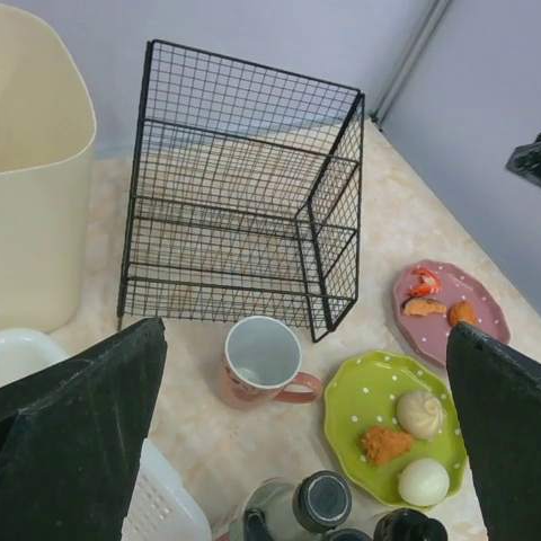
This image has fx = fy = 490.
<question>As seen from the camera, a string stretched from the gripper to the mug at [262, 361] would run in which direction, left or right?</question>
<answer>left</answer>
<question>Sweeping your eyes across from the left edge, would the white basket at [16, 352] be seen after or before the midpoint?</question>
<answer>before</answer>
